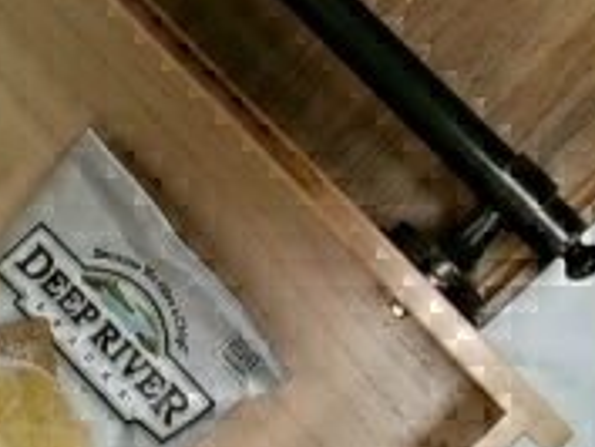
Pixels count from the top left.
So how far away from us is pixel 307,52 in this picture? I'd say 45.8 centimeters.
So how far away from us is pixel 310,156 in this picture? I'd say 45.5 centimeters.
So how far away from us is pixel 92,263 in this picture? I'd say 41.7 centimeters.
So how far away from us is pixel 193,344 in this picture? I'd say 41.2 centimeters.
